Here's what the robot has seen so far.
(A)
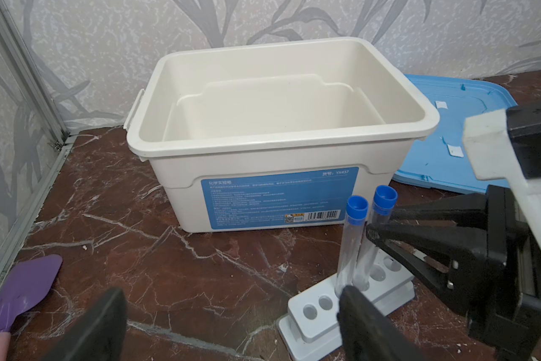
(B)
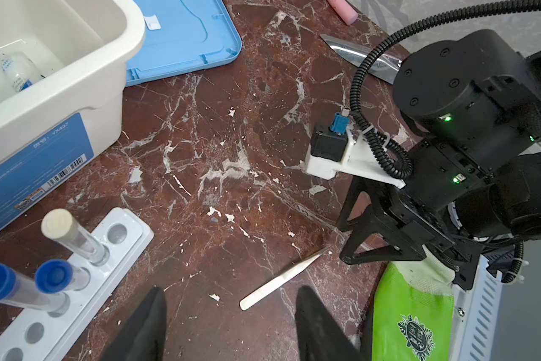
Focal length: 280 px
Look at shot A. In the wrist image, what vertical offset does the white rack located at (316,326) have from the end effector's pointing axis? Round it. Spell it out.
Down: eighteen centimetres.
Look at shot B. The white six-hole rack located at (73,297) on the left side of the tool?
Yes.
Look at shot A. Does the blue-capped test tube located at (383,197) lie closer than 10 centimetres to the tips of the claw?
No.
